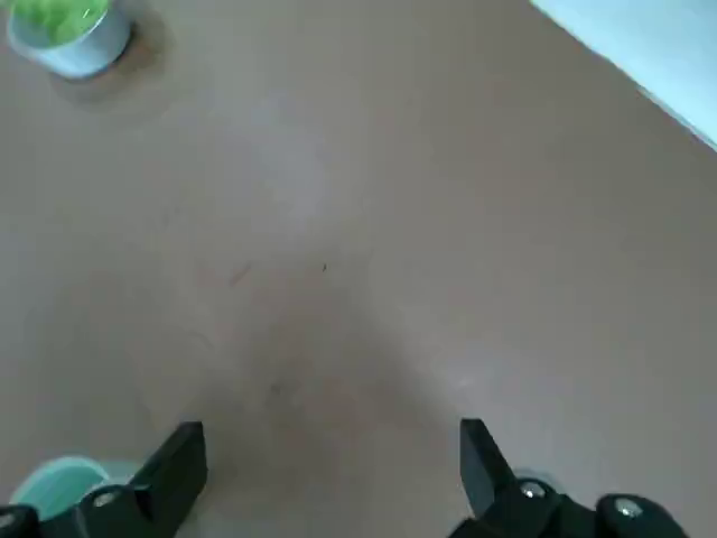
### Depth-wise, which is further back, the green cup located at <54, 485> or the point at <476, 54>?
point at <476, 54>

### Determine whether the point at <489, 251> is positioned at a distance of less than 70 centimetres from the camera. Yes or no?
yes

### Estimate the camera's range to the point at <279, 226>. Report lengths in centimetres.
37.8

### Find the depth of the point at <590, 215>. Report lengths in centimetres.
33.5

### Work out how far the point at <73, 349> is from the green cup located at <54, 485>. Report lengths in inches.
5.4

